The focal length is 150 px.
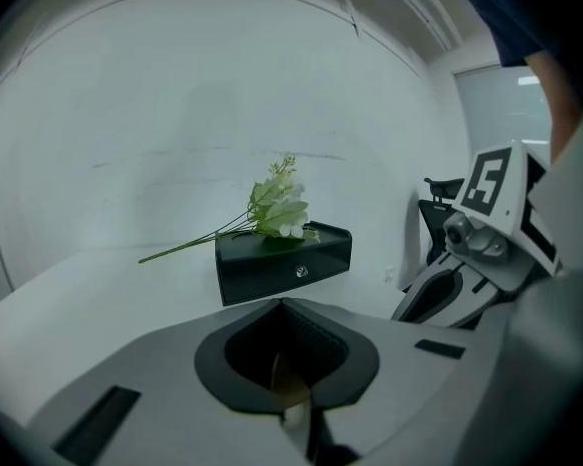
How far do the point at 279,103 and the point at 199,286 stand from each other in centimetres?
64.6

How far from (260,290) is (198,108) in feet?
1.933

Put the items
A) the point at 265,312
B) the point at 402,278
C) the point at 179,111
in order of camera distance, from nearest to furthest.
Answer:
the point at 265,312
the point at 179,111
the point at 402,278

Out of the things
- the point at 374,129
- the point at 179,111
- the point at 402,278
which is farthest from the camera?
the point at 402,278

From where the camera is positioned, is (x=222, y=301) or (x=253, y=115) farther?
(x=253, y=115)

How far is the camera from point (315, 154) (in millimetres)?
567

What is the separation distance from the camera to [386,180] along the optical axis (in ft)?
2.528

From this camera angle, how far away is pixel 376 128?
0.676 metres

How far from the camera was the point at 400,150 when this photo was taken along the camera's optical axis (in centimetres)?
79.0

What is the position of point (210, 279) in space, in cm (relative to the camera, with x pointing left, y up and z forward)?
(15.2, -8.9, 25.6)

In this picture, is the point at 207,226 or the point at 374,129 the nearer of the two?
the point at 207,226

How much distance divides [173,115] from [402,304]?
71.5 cm

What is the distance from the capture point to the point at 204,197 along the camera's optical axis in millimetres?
442

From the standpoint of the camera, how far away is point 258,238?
28.2 cm

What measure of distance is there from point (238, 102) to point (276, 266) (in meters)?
0.567

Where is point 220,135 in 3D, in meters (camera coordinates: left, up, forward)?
(0.233, 0.327, 0.417)

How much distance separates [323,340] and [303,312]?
24 mm

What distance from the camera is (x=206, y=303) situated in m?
0.198

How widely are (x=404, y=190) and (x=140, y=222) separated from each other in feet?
4.524

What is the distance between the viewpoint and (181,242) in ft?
1.434

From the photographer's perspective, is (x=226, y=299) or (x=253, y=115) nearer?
(x=226, y=299)

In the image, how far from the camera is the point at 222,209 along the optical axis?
1.553 feet

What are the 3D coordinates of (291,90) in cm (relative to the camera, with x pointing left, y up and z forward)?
(-1.0, 57.1, 46.6)
